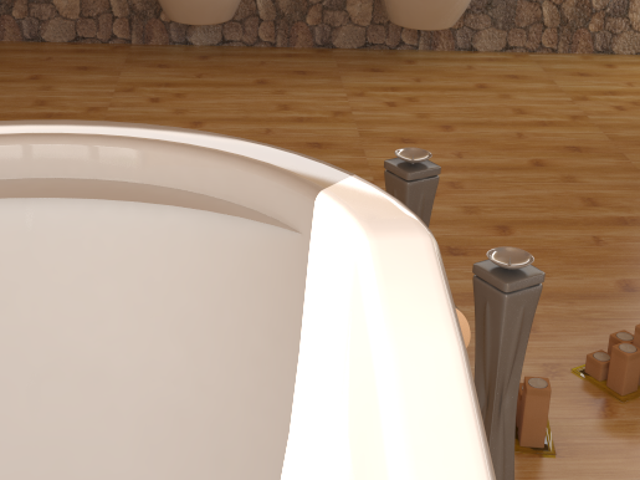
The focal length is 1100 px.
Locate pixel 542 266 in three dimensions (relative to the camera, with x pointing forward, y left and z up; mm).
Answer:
(2720, -545, -64)

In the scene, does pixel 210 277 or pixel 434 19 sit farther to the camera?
pixel 434 19

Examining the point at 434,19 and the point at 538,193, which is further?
the point at 434,19

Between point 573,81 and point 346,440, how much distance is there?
10.9 ft

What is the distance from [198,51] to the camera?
4.44 m

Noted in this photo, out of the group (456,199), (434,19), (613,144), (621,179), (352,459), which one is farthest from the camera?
(434,19)

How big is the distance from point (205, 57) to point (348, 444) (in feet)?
11.1

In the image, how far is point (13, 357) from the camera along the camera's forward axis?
1.45m

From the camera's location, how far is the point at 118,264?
1.43 meters

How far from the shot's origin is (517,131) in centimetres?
367

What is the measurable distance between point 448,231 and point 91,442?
1.57 metres

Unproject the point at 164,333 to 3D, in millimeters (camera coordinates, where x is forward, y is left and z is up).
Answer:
(1443, 201, -121)

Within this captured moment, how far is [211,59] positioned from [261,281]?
3.11 m

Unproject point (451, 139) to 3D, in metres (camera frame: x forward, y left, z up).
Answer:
(3.56, -0.43, 0.33)

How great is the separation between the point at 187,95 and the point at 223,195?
2600 mm

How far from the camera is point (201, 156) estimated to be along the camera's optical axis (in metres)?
1.36

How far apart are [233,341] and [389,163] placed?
0.72 meters

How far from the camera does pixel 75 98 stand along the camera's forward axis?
3799 mm

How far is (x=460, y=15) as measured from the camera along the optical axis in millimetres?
4202

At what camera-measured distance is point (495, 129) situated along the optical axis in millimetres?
3675

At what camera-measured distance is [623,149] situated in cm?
354

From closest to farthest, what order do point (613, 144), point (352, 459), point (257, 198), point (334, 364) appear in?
point (352, 459) < point (334, 364) < point (257, 198) < point (613, 144)

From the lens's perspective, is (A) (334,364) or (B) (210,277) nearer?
(A) (334,364)
